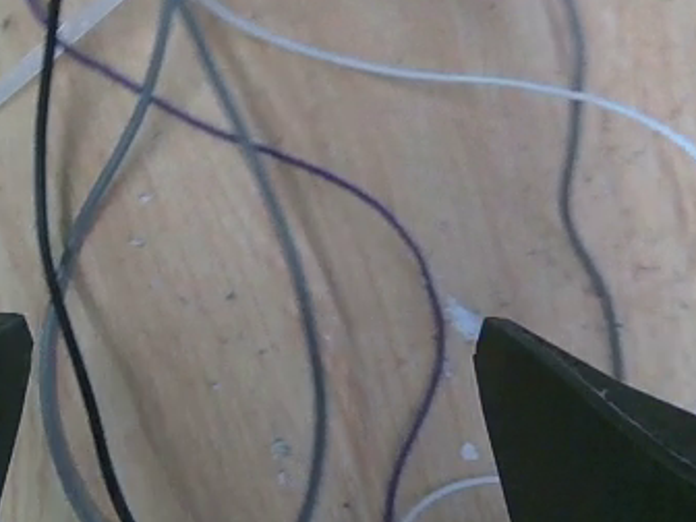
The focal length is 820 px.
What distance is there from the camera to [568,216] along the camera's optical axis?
0.805 ft

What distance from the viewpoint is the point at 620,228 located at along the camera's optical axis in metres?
0.252

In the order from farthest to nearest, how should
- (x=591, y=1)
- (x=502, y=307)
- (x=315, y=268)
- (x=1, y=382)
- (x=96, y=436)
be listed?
(x=591, y=1) → (x=502, y=307) → (x=315, y=268) → (x=96, y=436) → (x=1, y=382)

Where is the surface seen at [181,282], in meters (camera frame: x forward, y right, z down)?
(0.197, -0.041, 0.005)

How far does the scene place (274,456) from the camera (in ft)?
0.666

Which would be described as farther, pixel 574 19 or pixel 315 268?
pixel 574 19

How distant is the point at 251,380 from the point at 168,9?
3.77 inches

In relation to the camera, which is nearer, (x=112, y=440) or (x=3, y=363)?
(x=3, y=363)

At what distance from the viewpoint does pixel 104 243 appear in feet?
0.624

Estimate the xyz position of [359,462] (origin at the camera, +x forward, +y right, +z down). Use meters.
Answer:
(0.212, 0.002, 0.052)

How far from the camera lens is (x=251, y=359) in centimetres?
20.3

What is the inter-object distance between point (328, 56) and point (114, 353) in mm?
96

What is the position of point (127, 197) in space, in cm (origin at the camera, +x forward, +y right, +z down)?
(19.3, -5.4, -1.5)

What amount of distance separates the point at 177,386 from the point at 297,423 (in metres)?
0.032

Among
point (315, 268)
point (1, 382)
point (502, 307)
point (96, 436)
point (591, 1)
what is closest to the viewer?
point (1, 382)

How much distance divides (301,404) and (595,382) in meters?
0.106

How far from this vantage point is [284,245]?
0.685 ft

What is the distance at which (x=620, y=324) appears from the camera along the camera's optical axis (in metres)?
0.249

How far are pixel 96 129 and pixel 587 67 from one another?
5.88 inches

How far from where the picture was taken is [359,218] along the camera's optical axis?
0.716 ft

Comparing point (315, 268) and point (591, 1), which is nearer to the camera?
point (315, 268)

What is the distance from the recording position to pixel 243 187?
0.675ft

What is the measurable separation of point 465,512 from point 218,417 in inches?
2.90
